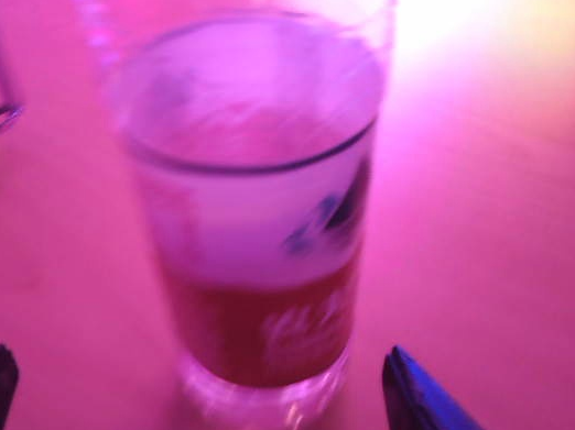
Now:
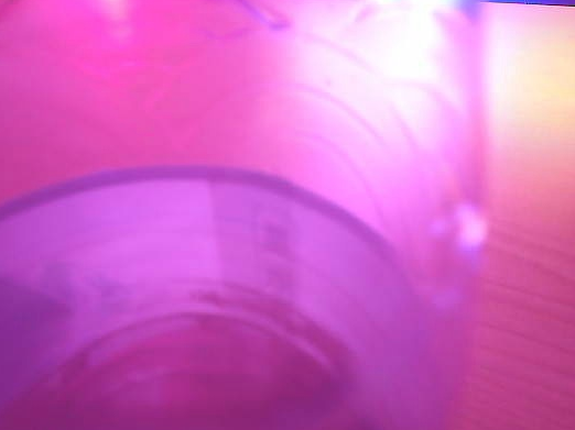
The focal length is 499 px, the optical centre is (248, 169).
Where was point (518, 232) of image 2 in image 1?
[474, 112]
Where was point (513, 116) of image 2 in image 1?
[485, 26]
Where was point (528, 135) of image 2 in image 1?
[494, 42]
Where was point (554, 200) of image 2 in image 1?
[506, 90]
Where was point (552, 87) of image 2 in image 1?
[521, 3]
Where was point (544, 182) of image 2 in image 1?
[501, 77]
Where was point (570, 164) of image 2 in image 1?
[523, 64]
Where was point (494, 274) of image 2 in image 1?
[452, 139]
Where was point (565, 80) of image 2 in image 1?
out of view
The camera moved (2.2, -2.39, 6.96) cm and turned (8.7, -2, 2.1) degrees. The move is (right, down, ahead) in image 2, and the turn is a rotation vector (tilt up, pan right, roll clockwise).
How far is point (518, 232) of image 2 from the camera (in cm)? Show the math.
Same point in image 1: (474, 112)
Lens distortion: small
Without the rotation = (474, 112) rotated by (-8.7, 2, -2.1) degrees = (493, 179)
Parallax in y = 179 − 232 = -53 px
Pixels from centre = 179 − 169 = 10 px
Depth = (focal length × move down − pixels from centre × move ahead) / parallax = (499 × (-2.39) − 10 × 6.96) / (-53) = (-1192.61 − 69.6) / (-53) = -1262.21 / (-53) = 23.8 cm
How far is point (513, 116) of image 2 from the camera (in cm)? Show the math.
Same point in image 1: (485, 26)
Lens distortion: small
Without the rotation = (485, 26) rotated by (-8.7, 2, -2.1) degrees = (495, 95)
Parallax in y = 95 − 116 = -21 px
Pixels from centre = 95 − 169 = -74 px
Depth = (focal length × move down − pixels from centre × move ahead) / parallax = (499 × (-2.39) − (-74) × 6.96) / (-21) = (-1192.61 − (-515.04)) / (-21) = -677.57 / (-21) = 32.3 cm
